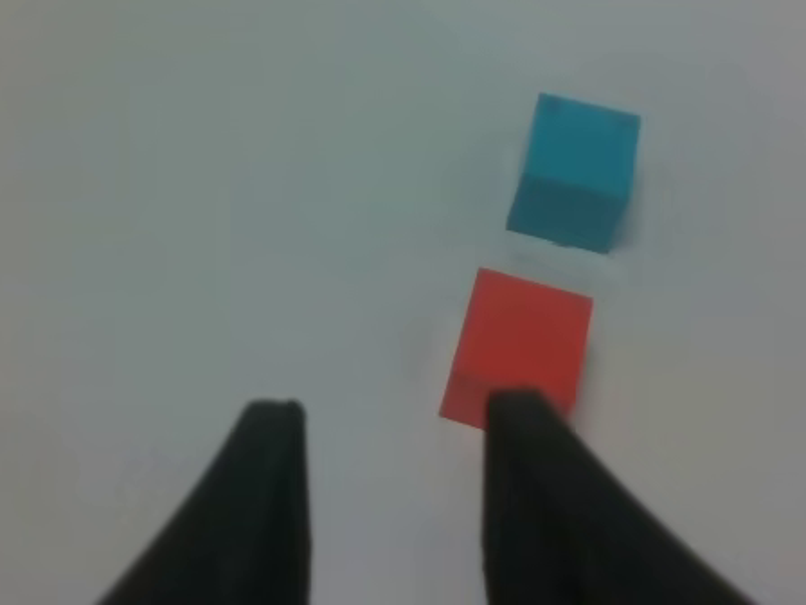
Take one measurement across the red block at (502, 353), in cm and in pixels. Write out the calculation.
Real size ≈ 4.1 cm
Opposite edges: (458, 342), (582, 373)
Size in pixels = sqrt((582 - 458)^2 + (373 - 342)^2) = 128 px
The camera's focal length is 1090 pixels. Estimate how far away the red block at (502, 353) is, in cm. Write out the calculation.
Distance = focal length * real size / size in pixels = 1090 * 4.1 / 128 = 34.9 cm
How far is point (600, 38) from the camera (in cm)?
50.1
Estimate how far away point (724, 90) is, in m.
0.486
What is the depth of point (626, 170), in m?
0.404
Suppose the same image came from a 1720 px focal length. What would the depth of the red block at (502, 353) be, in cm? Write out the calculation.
Distance = focal length * real size / size in pixels = 1720 * 4.1 / 128 = 55.1 cm
